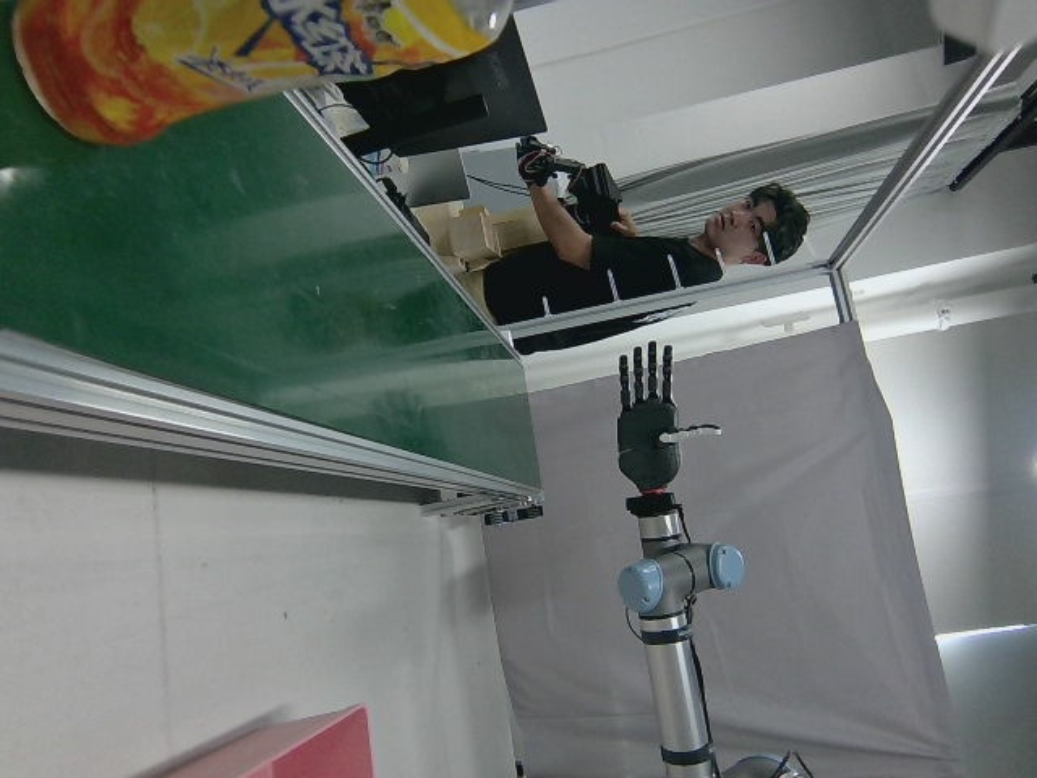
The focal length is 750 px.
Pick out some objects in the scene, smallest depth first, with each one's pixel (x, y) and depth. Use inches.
orange drink can: [109, 72], 11.0 in
gray curtain: [827, 652], 61.9 in

